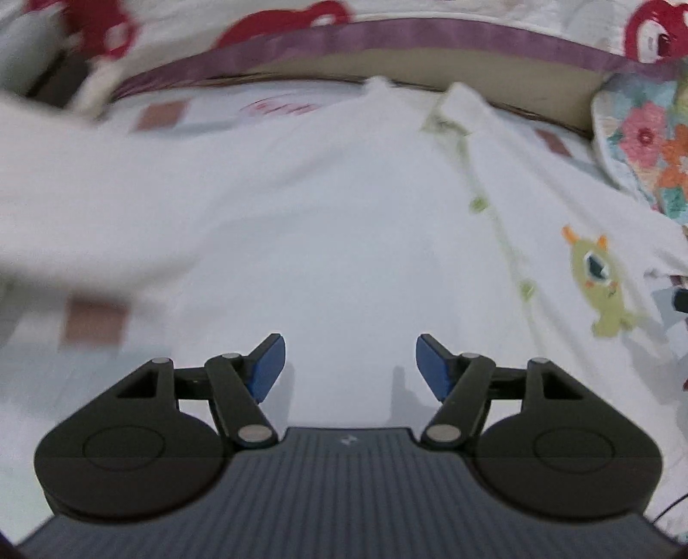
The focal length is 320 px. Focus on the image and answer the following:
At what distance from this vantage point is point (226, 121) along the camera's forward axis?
0.307 m

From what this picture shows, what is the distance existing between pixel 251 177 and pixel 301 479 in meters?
0.254

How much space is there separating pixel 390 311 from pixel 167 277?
0.545 ft

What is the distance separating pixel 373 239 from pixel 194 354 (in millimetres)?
155

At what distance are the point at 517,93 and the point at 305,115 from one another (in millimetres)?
350

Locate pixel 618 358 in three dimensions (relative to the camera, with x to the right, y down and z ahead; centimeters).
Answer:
(27.0, 8.3, 22.9)

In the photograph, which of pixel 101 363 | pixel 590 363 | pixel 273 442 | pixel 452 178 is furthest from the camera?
pixel 452 178

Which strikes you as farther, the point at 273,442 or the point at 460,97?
the point at 460,97

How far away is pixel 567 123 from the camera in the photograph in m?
0.442

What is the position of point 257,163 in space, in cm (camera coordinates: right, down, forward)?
(-8.1, -10.0, 26.9)

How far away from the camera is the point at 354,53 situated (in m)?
0.368

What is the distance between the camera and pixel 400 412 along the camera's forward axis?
186 mm

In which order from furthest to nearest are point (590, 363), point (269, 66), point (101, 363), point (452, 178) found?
point (269, 66), point (452, 178), point (590, 363), point (101, 363)

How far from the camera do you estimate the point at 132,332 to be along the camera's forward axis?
19.2 cm

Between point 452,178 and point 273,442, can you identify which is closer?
point 273,442

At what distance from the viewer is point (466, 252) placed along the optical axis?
0.257 meters

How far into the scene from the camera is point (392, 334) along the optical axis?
21.2cm

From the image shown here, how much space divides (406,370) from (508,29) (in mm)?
461

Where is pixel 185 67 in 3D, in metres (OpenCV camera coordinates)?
(-0.236, -0.302, 0.353)

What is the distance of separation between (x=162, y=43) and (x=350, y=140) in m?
0.327

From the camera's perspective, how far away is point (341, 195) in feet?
0.861

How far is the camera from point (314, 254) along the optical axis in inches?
9.23
